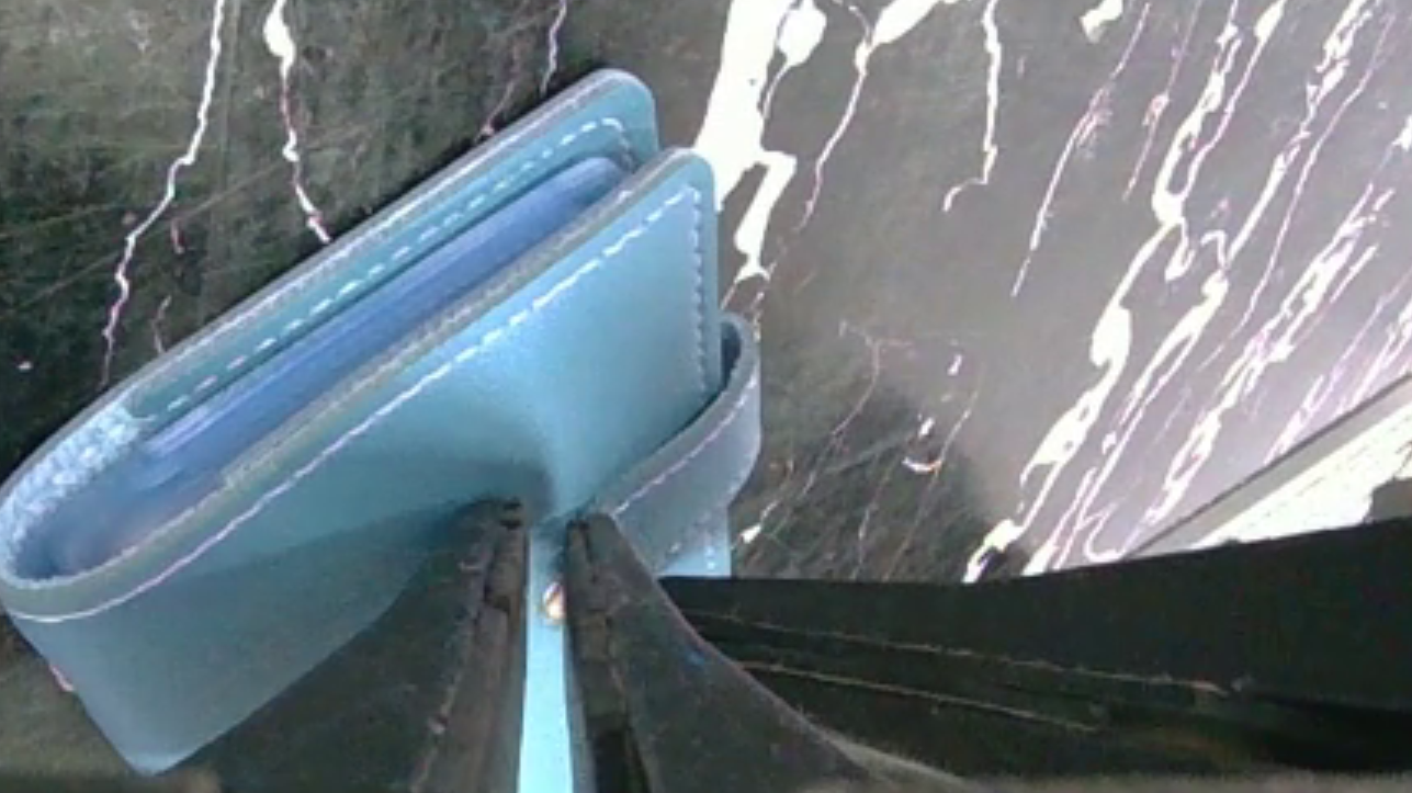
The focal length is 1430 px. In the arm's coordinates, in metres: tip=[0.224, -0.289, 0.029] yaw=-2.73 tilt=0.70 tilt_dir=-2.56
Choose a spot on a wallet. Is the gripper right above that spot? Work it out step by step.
Wallet: at (495, 357)
Going straight down, the gripper lands at: (439, 438)
Offset right in the image ~ -0.003 m
Offset up in the image ~ 0.025 m
Image right, in the arm's axes = (cos(yaw), sin(yaw)) = (cos(-2.73), sin(-2.73)) = (-0.916, -0.400)
Image up, in the arm's axes = (-sin(yaw), cos(yaw)) = (0.400, -0.916)
Move = offset right * image right + offset up * image up = -0.003 * (-0.916, -0.400) + 0.025 * (0.400, -0.916) = (0.013, -0.022) m
Target = tip + move = (0.224, -0.289) + (0.013, -0.022) = (0.237, -0.311) m
Length of the move = sqrt(0.013**2 + (-0.022)**2) = 0.026 m
Lined up (within 0.02 m)? 0.026 >= 0.02, so no
